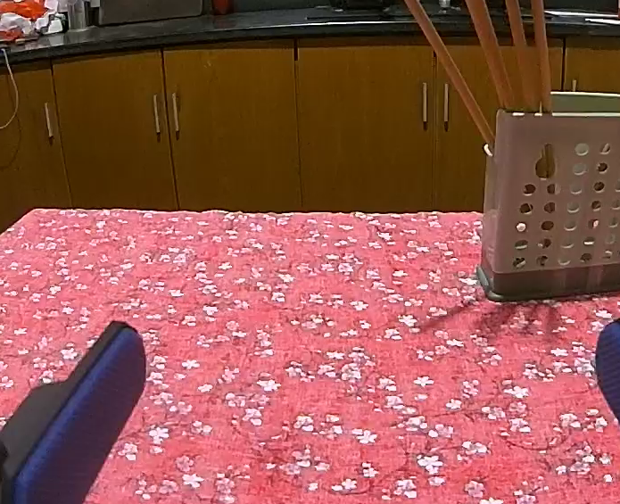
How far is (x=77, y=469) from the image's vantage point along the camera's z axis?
0.271 ft

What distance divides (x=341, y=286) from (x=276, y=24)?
1.154 meters

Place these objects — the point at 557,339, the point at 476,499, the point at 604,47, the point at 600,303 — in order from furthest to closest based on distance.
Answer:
the point at 604,47
the point at 600,303
the point at 557,339
the point at 476,499

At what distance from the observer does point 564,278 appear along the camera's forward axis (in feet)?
1.235

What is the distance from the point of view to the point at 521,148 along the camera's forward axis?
0.329m

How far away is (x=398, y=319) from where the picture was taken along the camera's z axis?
0.377 metres

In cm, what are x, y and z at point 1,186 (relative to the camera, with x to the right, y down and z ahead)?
(-104.5, -18.1, 163.0)

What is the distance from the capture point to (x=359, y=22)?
4.414 feet

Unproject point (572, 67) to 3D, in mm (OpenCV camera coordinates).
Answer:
(731, -506, 1344)

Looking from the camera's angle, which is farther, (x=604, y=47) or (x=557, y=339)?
(x=604, y=47)

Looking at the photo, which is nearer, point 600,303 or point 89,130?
point 600,303

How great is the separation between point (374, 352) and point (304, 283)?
0.101m

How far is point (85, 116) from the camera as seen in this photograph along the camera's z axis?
1507 mm

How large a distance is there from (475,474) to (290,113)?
132.2cm

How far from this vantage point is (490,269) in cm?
39.0

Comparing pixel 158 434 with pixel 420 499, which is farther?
pixel 158 434

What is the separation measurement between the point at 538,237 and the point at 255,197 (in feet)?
4.184

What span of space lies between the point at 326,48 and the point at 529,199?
3.783ft

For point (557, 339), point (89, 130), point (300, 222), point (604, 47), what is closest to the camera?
point (557, 339)

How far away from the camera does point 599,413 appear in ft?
0.882

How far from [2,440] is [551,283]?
380 millimetres

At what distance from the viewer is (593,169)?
334mm

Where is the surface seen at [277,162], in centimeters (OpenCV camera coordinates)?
(-9.2, -25.0, 153.5)
